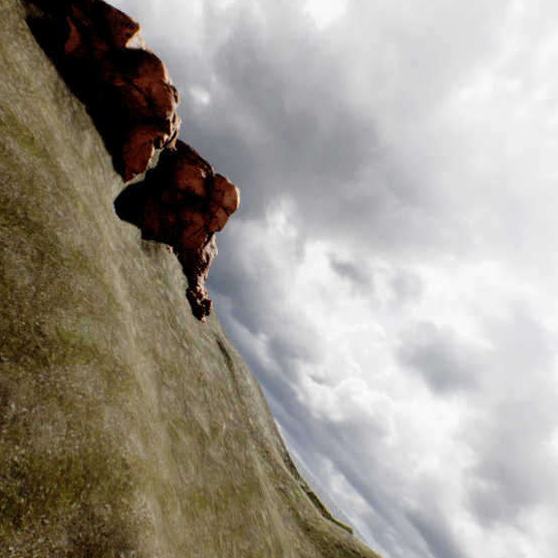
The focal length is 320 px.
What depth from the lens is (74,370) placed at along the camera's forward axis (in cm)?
890

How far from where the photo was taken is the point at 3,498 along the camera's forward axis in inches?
246

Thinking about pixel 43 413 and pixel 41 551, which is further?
pixel 43 413

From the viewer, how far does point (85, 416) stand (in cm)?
865

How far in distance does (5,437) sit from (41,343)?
2392 mm

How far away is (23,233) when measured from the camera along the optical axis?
30.1 feet

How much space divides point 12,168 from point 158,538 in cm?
1148

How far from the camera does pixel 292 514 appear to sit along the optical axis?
33300mm

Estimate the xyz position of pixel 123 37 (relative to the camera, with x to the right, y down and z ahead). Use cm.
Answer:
(-875, -1356, 1754)

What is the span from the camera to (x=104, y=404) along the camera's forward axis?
31.3 ft

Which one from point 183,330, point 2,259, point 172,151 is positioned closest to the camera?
point 2,259

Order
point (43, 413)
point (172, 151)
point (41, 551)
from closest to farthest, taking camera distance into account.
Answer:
point (41, 551) → point (43, 413) → point (172, 151)

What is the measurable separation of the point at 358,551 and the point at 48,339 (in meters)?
39.4

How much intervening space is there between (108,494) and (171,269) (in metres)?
18.2

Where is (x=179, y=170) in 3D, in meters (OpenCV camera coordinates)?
(-8.59, -9.33, 27.02)

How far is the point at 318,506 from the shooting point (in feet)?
186

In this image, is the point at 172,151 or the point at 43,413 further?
the point at 172,151

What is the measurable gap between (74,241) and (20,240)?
7.20ft

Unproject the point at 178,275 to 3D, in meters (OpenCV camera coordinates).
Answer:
(-8.35, -0.36, 26.32)

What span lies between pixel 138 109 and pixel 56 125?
666 centimetres

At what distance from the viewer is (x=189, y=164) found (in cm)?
2789

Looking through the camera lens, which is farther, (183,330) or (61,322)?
(183,330)

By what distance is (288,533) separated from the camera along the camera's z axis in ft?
93.9
